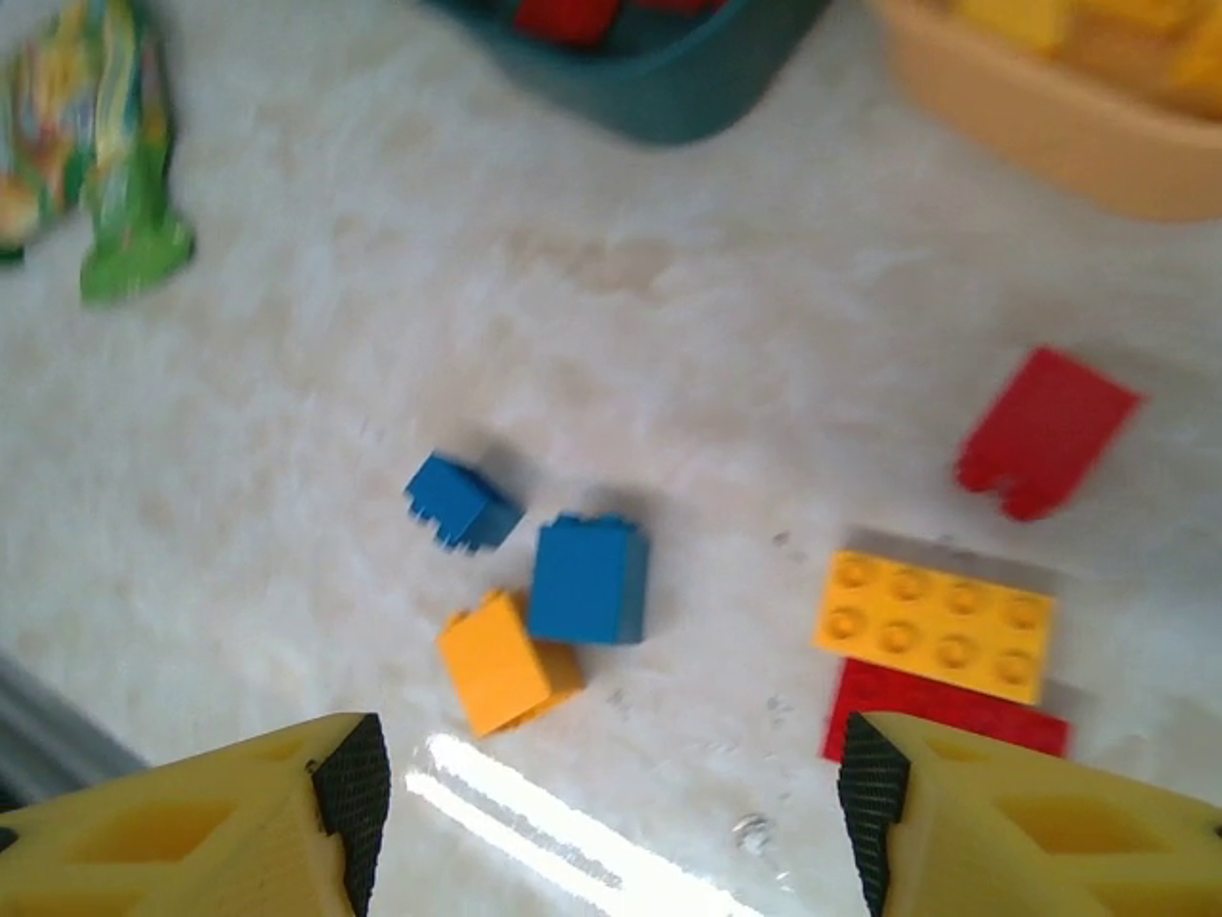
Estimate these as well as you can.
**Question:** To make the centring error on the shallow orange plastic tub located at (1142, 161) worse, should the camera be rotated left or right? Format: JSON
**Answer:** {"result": "left"}

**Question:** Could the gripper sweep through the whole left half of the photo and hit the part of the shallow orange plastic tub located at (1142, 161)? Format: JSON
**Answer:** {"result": "no"}

